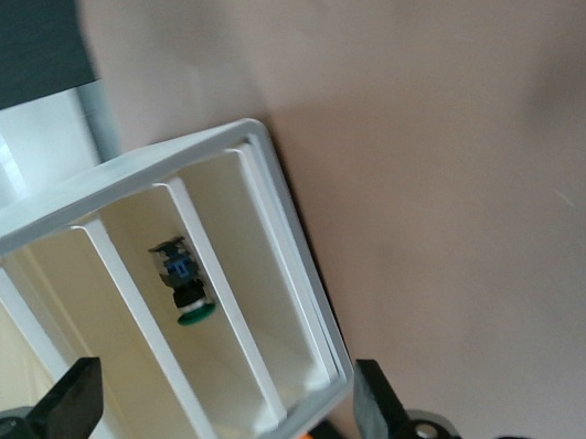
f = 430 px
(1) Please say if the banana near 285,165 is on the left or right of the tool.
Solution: This image doesn't seem to have a banana in it.
(2) Give the pixel coordinates of a green-capped button.
Solution: 183,281
